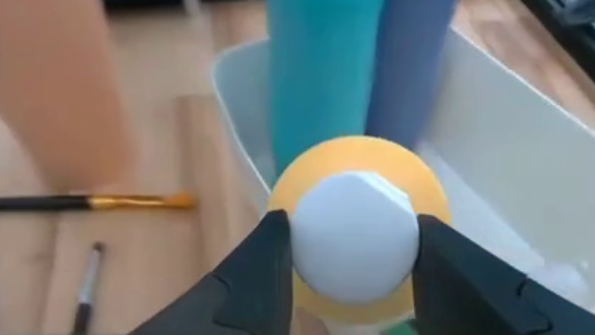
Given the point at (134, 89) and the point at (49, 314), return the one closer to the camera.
The point at (49, 314).
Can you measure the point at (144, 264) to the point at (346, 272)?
Roughly 7.4 in.
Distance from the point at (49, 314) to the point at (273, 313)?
Roughly 8.2 in.
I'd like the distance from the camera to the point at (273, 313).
Roughly 2.9 in.
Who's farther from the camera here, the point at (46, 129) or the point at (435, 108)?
The point at (435, 108).
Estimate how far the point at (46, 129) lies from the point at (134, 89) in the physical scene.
Roughly 4.4 in.
